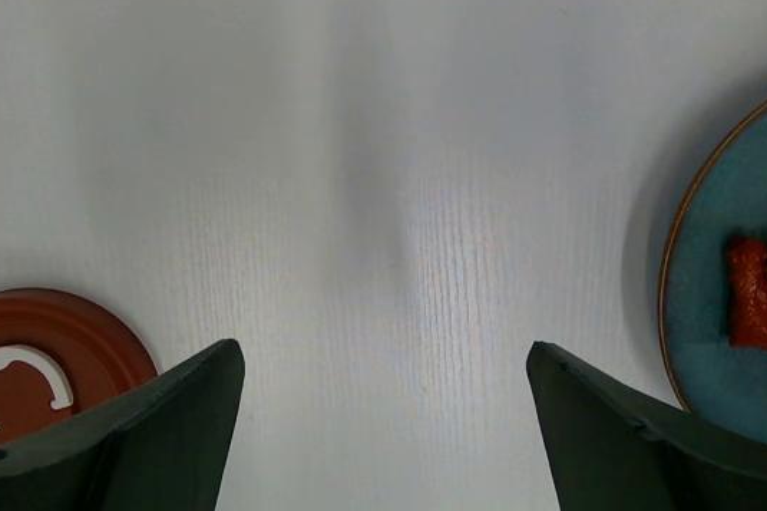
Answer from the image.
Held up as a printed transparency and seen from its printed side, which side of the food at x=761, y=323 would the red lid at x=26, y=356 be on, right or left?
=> Left.
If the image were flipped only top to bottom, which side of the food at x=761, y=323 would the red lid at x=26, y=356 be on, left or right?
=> Left.
